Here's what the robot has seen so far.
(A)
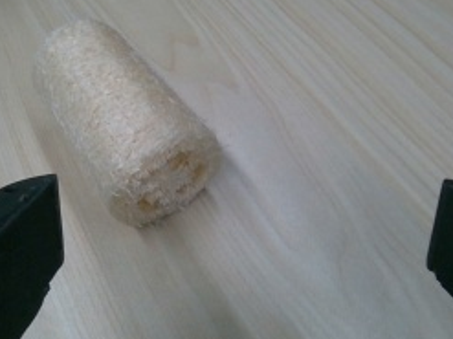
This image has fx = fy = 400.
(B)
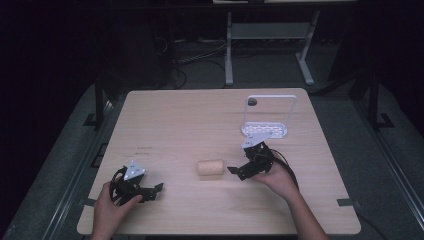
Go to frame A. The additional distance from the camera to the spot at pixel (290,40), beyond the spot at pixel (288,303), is 7.1 cm.
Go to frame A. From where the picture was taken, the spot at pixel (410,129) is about 19.7 cm away.
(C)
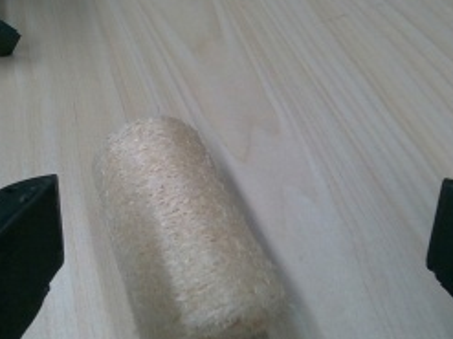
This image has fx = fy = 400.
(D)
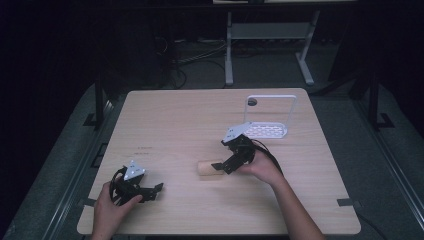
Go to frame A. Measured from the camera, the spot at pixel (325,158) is 18.7 cm away.
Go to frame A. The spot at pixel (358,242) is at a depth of 16.8 cm.
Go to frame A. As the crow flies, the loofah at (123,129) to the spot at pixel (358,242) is 10.5 cm.
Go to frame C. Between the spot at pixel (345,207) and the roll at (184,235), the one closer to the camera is the roll at (184,235).
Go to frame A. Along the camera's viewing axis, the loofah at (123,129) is 13.4 cm out.
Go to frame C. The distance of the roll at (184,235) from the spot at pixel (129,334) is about 5.9 cm.
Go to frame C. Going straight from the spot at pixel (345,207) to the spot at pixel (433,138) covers 6.1 cm.
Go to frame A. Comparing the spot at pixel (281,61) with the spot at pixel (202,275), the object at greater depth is the spot at pixel (281,61).
